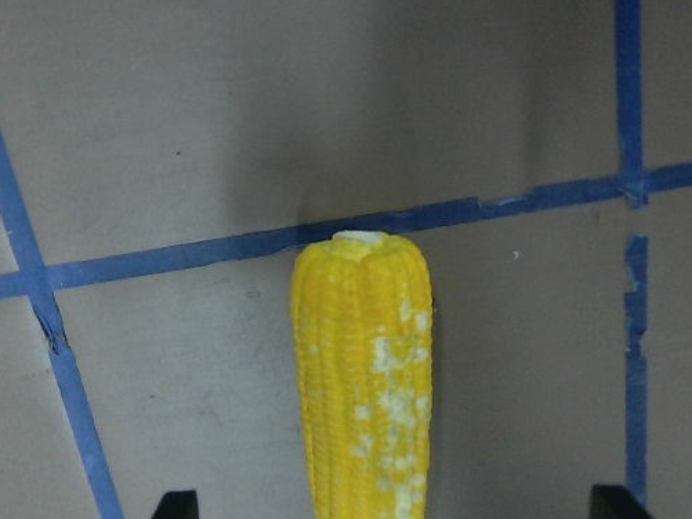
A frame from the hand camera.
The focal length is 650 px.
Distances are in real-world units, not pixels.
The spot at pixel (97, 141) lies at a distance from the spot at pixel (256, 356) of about 4.3 inches.
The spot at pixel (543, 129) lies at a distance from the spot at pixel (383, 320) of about 4.1 inches.
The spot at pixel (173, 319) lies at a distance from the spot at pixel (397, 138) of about 4.8 inches.
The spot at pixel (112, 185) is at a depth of 10.1 inches.
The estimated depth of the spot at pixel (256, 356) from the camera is 11.2 inches.
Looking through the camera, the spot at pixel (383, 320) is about 9.0 inches away.
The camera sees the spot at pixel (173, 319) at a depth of 10.9 inches.
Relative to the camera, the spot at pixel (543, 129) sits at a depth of 10.2 inches.
